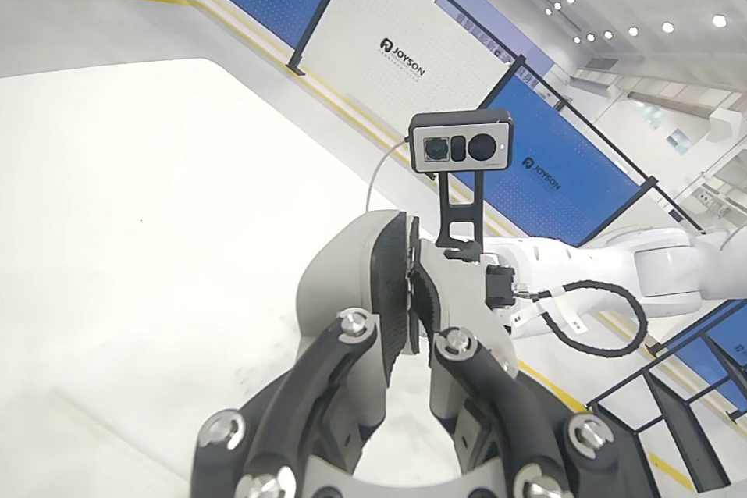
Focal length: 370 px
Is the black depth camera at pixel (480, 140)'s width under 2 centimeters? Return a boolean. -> False
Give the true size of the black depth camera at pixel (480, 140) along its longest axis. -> About 6.6 centimeters
